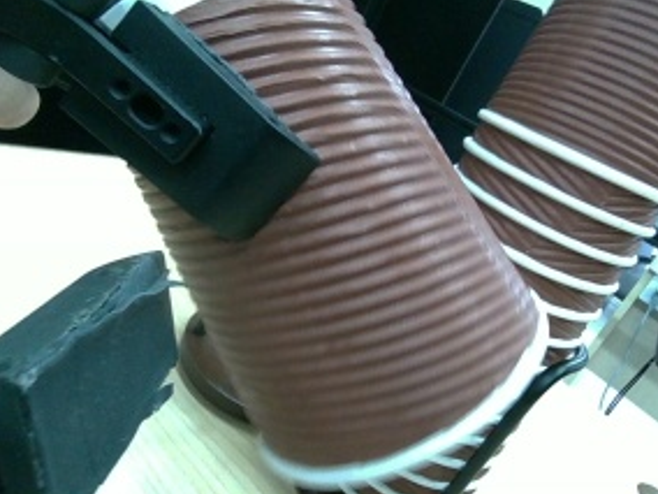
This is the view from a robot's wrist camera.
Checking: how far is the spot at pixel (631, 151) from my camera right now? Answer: Maybe 0.168 m.
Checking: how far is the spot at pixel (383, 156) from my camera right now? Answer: Maybe 0.091 m.
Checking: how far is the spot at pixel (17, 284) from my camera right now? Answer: Maybe 0.307 m.
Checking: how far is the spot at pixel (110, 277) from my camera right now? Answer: Maybe 0.092 m.
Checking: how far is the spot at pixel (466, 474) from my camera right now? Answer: Maybe 0.218 m.
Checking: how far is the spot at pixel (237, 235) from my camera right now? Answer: Maybe 0.085 m.
